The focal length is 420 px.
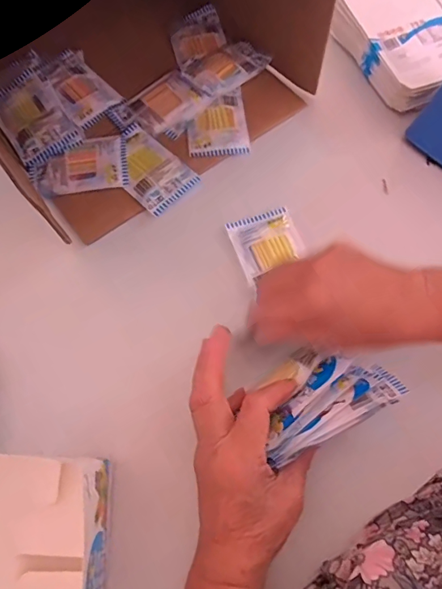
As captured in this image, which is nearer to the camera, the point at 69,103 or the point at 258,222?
the point at 258,222

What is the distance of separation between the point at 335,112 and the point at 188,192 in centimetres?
20.7

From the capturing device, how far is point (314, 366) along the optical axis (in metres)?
0.32

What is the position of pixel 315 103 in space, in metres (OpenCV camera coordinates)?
(0.108, -0.217, 0.480)

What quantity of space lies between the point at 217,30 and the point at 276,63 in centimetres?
9.0

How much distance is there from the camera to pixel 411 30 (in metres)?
0.47

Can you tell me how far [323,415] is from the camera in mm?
305

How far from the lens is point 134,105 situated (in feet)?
1.55

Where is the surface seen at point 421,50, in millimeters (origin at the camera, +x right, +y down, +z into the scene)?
(218, -265, 457)

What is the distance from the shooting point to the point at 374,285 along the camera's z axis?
11.53 inches

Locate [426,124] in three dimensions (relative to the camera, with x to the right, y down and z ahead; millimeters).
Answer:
(208, -171, 424)

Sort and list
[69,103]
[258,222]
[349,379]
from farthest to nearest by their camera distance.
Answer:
[69,103] → [258,222] → [349,379]

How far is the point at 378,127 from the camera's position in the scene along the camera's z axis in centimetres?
48.7

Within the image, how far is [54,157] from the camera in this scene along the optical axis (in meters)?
0.43

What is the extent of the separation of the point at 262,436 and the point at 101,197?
0.925 ft

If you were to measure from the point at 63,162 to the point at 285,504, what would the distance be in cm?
37.6

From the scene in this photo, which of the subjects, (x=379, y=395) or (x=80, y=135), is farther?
(x=80, y=135)

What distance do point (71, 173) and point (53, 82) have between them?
0.12 m

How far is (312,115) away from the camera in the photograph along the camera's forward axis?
486 millimetres

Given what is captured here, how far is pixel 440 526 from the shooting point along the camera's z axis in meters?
0.29

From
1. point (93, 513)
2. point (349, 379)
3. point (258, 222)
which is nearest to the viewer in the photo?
point (93, 513)

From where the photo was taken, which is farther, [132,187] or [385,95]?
[385,95]

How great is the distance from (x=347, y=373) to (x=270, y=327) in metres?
0.07
